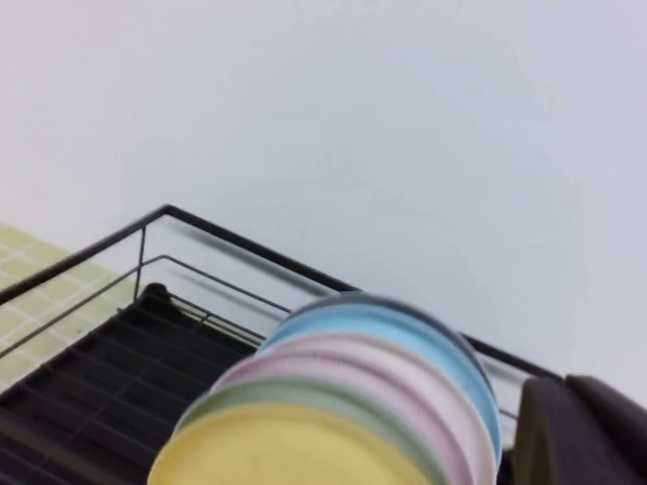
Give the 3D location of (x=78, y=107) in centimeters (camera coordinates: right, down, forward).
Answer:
(-21.5, -13.1, 54.7)

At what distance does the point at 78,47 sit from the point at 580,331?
475 millimetres

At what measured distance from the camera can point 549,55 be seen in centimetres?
39.9

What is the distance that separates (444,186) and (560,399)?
38.2cm

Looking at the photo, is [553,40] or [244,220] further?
[244,220]

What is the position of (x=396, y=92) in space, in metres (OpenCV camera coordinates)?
(0.054, -0.118, 0.444)

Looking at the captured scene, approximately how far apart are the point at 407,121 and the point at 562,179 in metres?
0.118

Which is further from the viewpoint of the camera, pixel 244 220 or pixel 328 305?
pixel 244 220

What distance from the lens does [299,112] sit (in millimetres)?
479

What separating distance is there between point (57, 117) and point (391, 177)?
0.311 m

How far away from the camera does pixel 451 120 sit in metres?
0.443

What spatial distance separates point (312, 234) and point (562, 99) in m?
0.225

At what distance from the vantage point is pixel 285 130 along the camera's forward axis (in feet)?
1.614

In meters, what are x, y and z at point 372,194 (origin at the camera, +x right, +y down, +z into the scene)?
(0.041, -0.050, 0.497)

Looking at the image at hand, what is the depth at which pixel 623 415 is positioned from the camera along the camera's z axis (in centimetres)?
9.7

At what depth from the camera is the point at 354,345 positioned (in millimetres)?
339

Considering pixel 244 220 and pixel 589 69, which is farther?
pixel 244 220

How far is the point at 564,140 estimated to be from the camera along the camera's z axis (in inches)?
16.76

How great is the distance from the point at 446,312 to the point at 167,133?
0.287m

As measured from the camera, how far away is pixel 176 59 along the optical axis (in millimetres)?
489

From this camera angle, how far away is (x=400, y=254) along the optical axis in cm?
51.7
